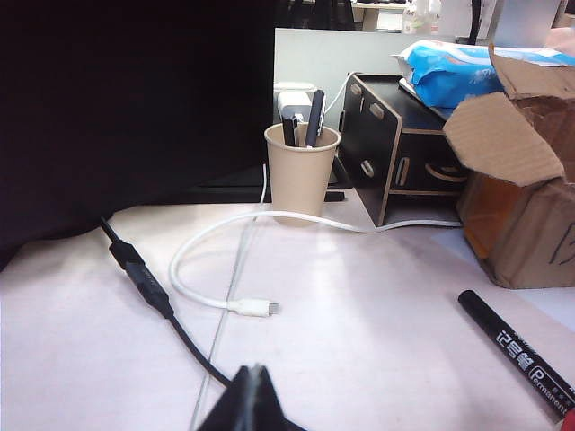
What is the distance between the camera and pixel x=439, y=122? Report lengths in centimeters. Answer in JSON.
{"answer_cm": 40.1}
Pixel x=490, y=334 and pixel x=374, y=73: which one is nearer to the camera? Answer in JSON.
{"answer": "pixel x=490, y=334"}
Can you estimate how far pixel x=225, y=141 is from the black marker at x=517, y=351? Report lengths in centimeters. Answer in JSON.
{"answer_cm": 29.9}
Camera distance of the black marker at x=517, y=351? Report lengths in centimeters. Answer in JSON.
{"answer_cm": 28.4}
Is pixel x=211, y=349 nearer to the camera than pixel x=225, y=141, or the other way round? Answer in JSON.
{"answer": "pixel x=211, y=349"}
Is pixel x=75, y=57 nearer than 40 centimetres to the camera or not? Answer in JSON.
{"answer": true}
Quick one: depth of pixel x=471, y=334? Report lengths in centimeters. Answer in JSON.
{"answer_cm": 31.4}
